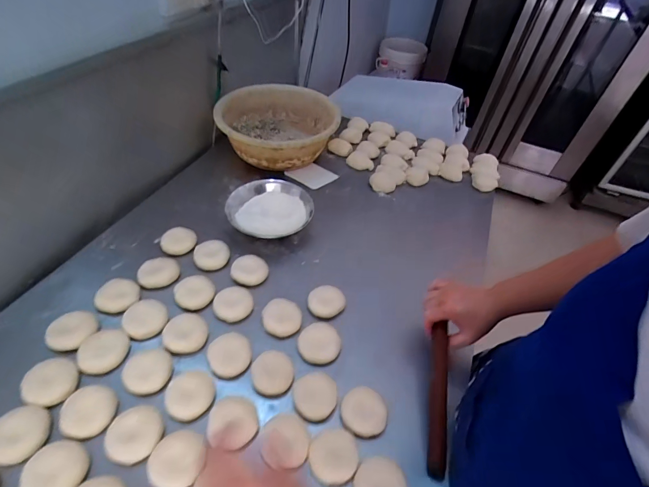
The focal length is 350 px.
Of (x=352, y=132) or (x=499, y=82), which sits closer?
(x=352, y=132)

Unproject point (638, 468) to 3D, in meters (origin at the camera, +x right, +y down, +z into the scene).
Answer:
(0.163, 0.117, 0.183)

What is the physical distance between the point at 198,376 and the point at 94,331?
0.203 meters

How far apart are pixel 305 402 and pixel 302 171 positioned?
61.3 cm

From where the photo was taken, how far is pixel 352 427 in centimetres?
51.9

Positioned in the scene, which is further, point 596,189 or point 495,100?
point 596,189

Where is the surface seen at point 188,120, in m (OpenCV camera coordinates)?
(-0.396, -0.357, 1.024)

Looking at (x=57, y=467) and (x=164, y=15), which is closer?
(x=57, y=467)

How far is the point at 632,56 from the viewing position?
1.564 metres

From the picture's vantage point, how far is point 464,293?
581mm

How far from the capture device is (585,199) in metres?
2.192

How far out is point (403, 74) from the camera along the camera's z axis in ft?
7.566

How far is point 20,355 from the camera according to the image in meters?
0.566

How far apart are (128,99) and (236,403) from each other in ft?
2.793

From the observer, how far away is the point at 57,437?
48.9cm

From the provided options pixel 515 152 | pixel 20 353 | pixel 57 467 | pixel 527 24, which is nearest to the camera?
pixel 57 467

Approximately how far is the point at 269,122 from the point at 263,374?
82.2cm

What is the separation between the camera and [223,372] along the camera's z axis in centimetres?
56.3

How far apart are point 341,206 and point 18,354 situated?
0.695 metres

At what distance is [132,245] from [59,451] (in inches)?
15.96

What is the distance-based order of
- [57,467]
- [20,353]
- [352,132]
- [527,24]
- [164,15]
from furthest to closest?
[527,24] → [352,132] → [164,15] → [20,353] → [57,467]

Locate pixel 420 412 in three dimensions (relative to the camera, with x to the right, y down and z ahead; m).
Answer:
(0.152, 0.268, 0.558)

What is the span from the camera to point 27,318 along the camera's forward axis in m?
0.611
